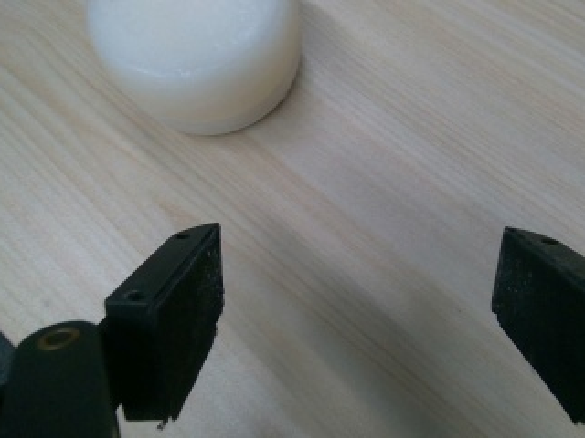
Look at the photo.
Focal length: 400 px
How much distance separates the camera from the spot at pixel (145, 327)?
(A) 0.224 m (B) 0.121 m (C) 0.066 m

C

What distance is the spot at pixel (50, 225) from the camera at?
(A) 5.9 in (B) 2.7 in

A

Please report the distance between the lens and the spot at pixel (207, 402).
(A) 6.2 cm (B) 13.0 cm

B

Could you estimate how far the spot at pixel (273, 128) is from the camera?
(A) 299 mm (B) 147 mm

B

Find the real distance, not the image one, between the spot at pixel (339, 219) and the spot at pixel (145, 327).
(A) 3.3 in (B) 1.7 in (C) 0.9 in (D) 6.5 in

A

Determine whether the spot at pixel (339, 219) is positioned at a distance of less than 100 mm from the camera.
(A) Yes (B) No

B

